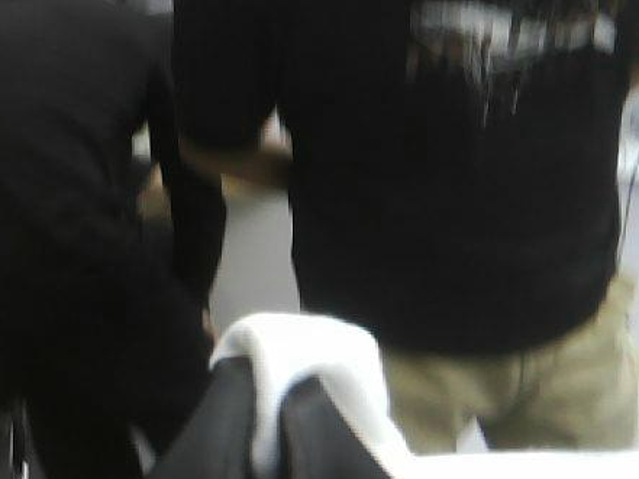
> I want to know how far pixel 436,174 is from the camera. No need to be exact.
The depth is 0.58 metres.
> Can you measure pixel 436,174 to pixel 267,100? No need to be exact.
They're about 0.15 metres apart.
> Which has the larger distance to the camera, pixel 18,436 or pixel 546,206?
It would be pixel 18,436.
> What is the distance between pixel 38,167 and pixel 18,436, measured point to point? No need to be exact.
1.28 metres
